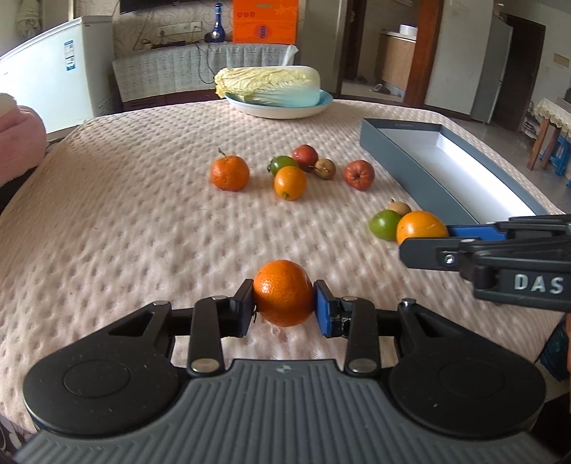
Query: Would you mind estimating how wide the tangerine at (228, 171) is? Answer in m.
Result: 0.041 m
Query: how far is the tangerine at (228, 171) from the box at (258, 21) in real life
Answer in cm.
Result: 159.6 cm
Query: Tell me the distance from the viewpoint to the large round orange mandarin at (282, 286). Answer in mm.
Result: 133 mm
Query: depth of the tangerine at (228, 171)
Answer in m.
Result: 0.253 m
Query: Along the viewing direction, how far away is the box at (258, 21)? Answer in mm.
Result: 1298 mm
